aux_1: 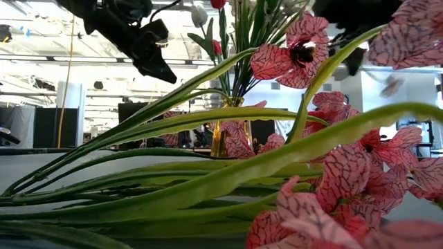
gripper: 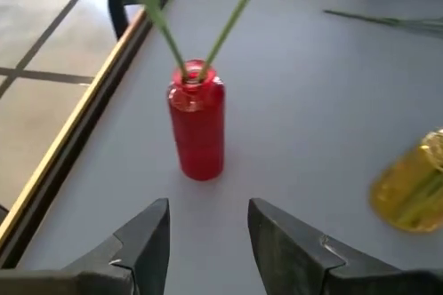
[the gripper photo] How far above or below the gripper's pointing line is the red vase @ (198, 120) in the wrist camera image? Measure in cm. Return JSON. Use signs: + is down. {"down_cm": -0.5}
